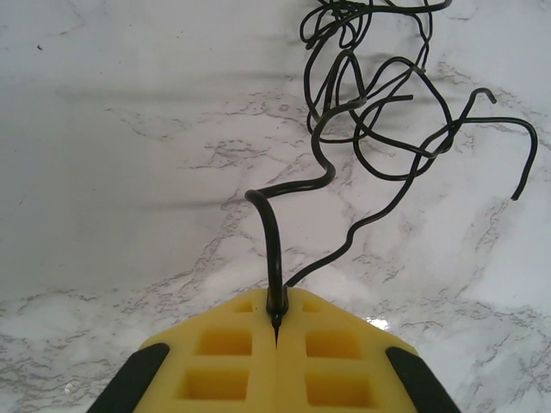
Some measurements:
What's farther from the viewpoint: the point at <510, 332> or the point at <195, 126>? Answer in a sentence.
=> The point at <510, 332> sits farther back.
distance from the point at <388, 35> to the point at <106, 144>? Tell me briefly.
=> Roughly 17 centimetres.
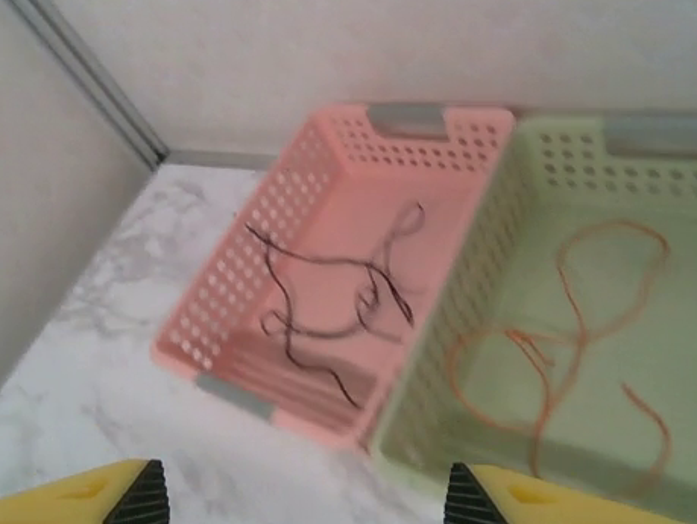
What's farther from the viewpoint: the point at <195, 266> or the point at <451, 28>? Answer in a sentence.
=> The point at <195, 266> sits farther back.
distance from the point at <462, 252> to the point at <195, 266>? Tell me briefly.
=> Roughly 33 centimetres.
